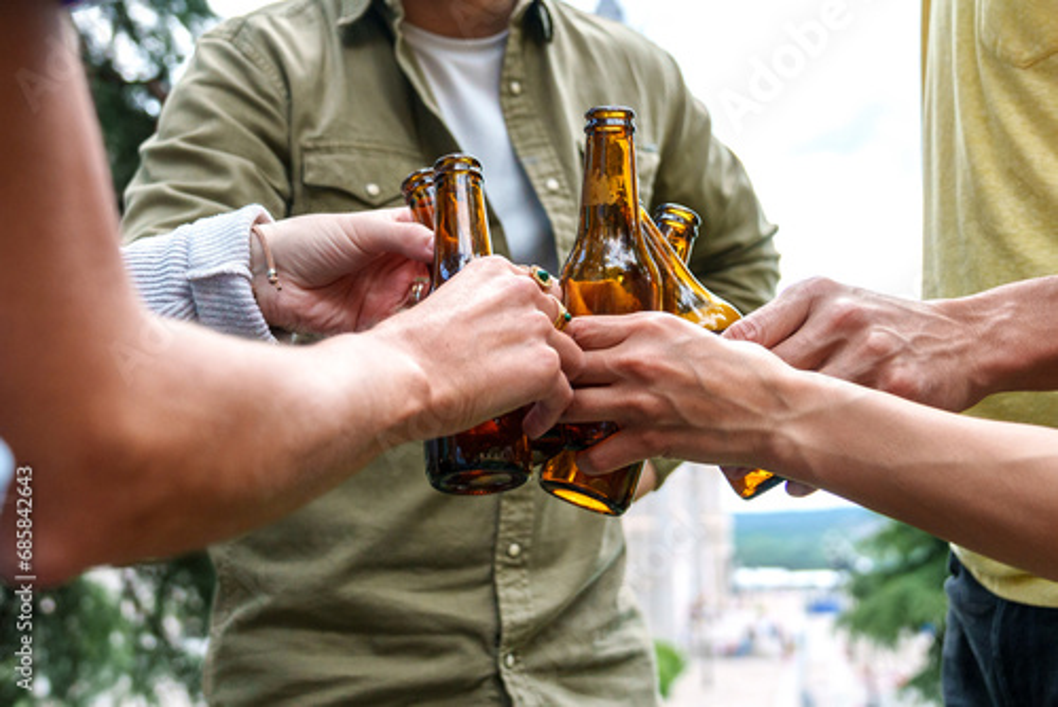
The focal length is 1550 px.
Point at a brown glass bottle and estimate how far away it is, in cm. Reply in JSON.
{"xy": [604, 288], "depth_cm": 87.5}
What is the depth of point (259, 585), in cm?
97.2
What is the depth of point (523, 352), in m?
0.755
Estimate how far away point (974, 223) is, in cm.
97.4
